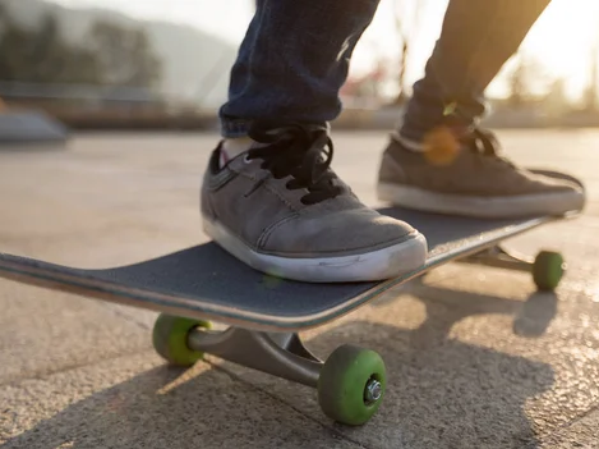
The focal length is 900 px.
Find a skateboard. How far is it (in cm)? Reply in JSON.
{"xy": [280, 301], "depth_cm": 77.8}
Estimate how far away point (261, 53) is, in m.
0.901
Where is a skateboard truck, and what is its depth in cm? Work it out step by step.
Location: (282, 360)
Edges: (155, 326), (382, 390)
Apparent size = √((382 − 155)² + (390 − 326)²) = 236 px
Real size ≈ 21.9 cm
Depth = focal length × real size ÷ apparent size = 900 × 21.9 ÷ 236 = 83.5 cm
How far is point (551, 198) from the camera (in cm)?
119.1
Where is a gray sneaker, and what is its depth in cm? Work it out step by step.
Location: (300, 212)
Edges: (208, 169), (418, 266)
Apparent size = √((418 − 208)² + (266 − 169)²) = 231 px
Real size ≈ 22.5 cm
Depth = focal length × real size ÷ apparent size = 900 × 22.5 ÷ 231 = 87.7 cm
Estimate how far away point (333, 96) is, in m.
0.936
